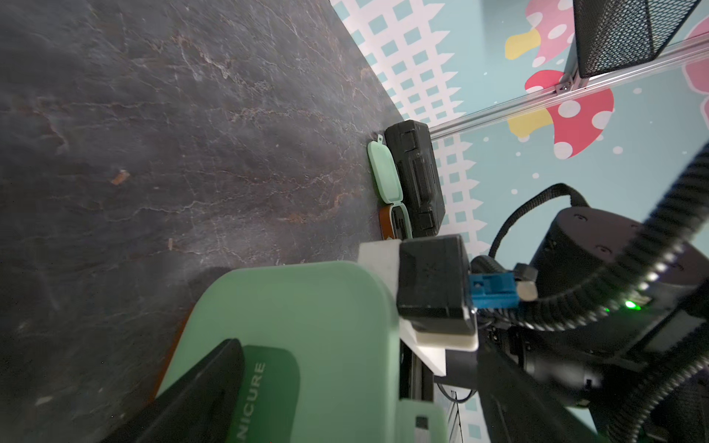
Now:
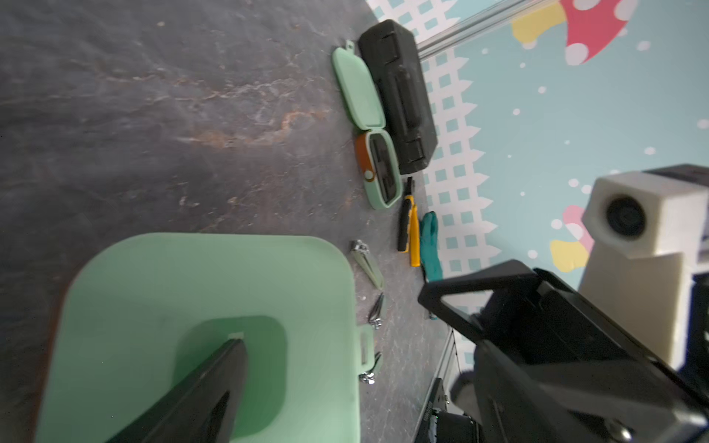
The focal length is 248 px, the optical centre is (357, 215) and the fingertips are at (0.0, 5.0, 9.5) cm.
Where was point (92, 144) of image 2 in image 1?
[241, 226]
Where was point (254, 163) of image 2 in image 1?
[316, 233]
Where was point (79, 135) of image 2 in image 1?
[237, 220]
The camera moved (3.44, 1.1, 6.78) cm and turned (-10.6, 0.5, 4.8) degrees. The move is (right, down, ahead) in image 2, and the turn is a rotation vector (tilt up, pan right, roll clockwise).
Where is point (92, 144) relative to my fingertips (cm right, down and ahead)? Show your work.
In image 1: (241, 226)
Lens distortion: small
Without the rotation = (241, 226) rotated by (10.6, -0.5, -4.8) degrees = (237, 190)
Parallax in x = 237 - 92 = 145 px
Pixels from centre = 237 - 357 = -120 px
Depth = (focal length × move right - pixels from centre × move ahead) / parallax = (248 × 3.44 - (-120) × 6.78) / 145 = (853.12 - (-813.6)) / 145 = 1666.72 / 145 = 11.5 cm
Right of the camera ≈ -12.3 cm
Down from the camera ≈ -3.1 cm
Offset = (right, down, depth) - fingertips = (-12.3, -3.1, 11.5) - (0.0, 5.0, 9.5) = (-12.3, -8.1, 2.0) cm
Between the fingers? no
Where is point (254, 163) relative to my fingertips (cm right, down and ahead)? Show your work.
In image 1: (316, 233)
Lens distortion: small
Without the rotation = (316, 233) rotated by (10.6, -0.5, -4.8) degrees = (313, 191)
Parallax in x = 313 - 254 = 59 px
Pixels from centre = 313 - 357 = -44 px
Depth = (focal length × move right - pixels from centre × move ahead) / parallax = (248 × 3.44 - (-44) × 6.78) / 59 = (853.12 - (-298.32)) / 59 = 1151.44 / 59 = 19.5 cm
Right of the camera ≈ -8.0 cm
Down from the camera ≈ -3.8 cm
Offset = (right, down, depth) - fingertips = (-8.0, -3.8, 19.5) - (0.0, 5.0, 9.5) = (-8.0, -8.8, 10.0) cm
Between the fingers? no
